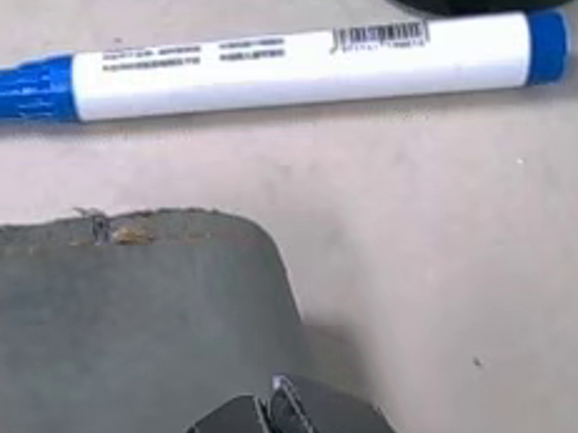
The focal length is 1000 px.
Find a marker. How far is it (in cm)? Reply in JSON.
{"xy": [489, 51], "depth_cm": 18.7}
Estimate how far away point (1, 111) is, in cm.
20.5
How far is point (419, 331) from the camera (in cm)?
16.7
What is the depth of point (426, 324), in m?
0.167
